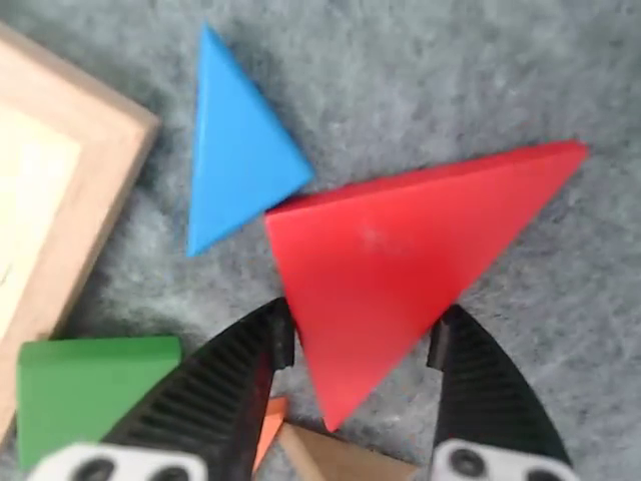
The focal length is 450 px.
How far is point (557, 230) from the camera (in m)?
0.106
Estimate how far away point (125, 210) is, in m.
0.104
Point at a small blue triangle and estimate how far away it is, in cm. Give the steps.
Location: (250, 165)
Endpoints: (195, 140), (297, 147)
Span in pixels = sqrt((297 - 195)^2 + (147 - 140)^2) = 102 px
Actual span ≈ 2.0 cm
Distance = focal length * actual span / span in pixels = 450 * 2.0 / 102 = 8.8 cm
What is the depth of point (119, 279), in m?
0.112
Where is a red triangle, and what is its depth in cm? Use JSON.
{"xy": [377, 255], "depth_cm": 10.0}
